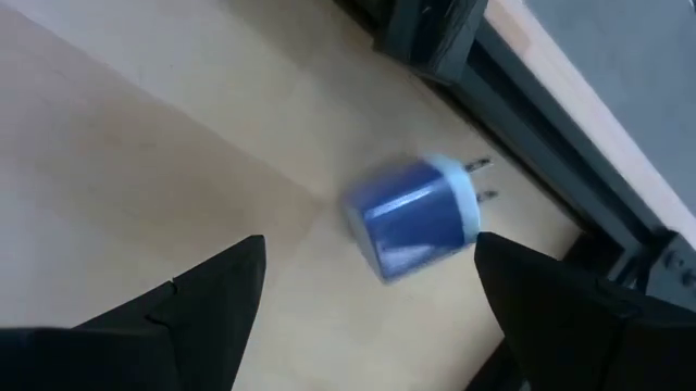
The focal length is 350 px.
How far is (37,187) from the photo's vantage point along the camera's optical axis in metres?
0.096

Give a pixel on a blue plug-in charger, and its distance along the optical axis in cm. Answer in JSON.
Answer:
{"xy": [413, 215], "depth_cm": 10.4}

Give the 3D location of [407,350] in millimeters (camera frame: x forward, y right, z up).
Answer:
(154, 27, -69)

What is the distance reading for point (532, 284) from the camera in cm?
8.1

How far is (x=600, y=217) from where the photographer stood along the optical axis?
5.54 inches

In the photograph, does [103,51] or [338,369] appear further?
[338,369]

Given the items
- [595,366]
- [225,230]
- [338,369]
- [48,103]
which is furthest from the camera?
[338,369]

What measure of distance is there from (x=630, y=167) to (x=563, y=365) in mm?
136

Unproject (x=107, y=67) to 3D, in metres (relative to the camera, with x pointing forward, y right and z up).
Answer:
(0.093, -0.064, 0.033)

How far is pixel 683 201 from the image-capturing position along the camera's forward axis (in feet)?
0.603

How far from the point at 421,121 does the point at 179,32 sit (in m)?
0.080

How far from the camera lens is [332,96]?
0.113 metres

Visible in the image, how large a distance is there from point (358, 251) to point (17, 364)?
0.342 ft

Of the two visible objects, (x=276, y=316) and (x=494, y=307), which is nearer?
(x=494, y=307)

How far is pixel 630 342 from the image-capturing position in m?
0.057

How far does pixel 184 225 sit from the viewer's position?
11.1 cm

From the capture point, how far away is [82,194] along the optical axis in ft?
0.329

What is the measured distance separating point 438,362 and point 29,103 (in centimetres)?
17.5
